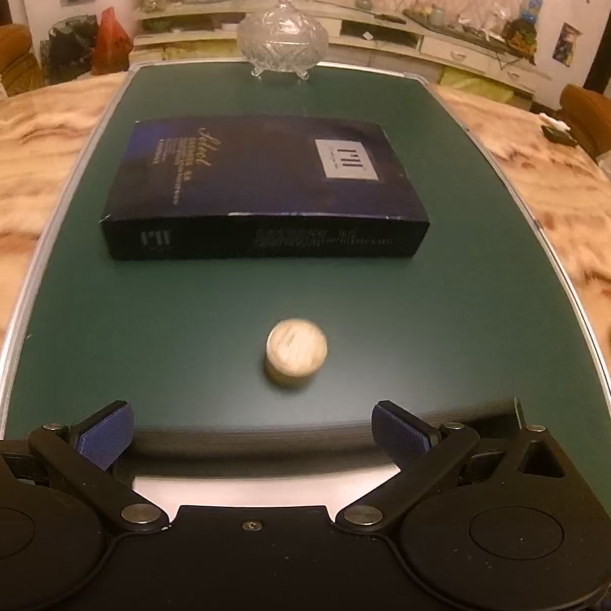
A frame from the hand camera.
Judged by actual dimensions rather than image size, the smaller of the dark blue book-shaped box at <268, 191> and the pale lid at <297, 355> is the pale lid.
The dark blue book-shaped box at <268, 191> is the target; the vertical direction the pale lid at <297, 355> needs to travel in the image is up.
